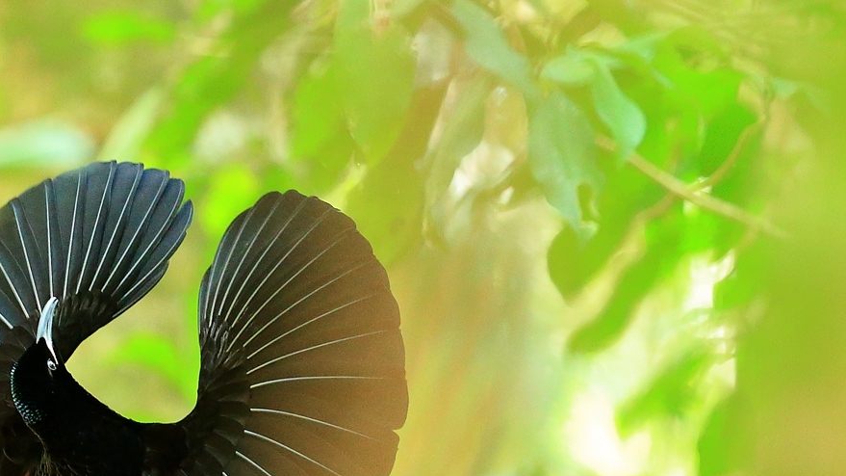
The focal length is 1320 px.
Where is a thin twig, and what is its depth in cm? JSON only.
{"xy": [696, 196], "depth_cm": 82.6}
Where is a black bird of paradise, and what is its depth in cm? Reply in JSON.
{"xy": [113, 467], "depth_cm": 66.0}
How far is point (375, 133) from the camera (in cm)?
76.7
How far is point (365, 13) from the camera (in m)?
0.756
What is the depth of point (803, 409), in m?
0.666
